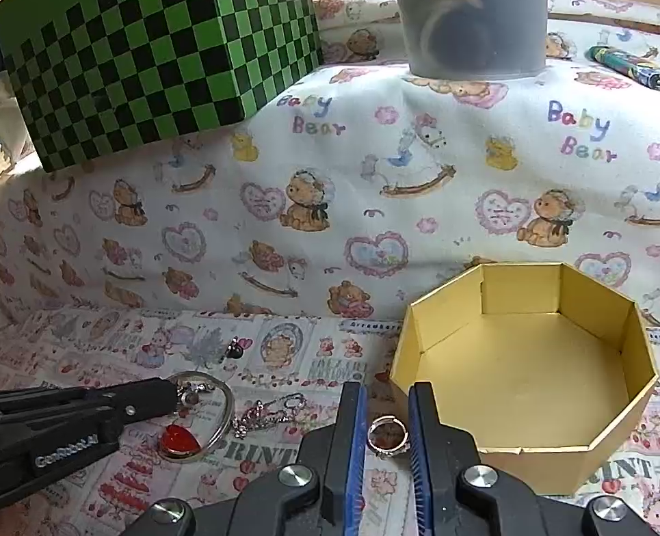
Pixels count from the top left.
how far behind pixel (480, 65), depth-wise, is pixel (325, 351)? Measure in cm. 7.4 centimeters
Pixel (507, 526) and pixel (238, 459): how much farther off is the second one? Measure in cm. 14.4 centimeters
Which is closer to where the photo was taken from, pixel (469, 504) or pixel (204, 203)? pixel (469, 504)
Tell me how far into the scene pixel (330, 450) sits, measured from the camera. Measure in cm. 8.9 centimeters
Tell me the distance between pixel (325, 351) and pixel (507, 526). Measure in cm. 19.7 centimeters
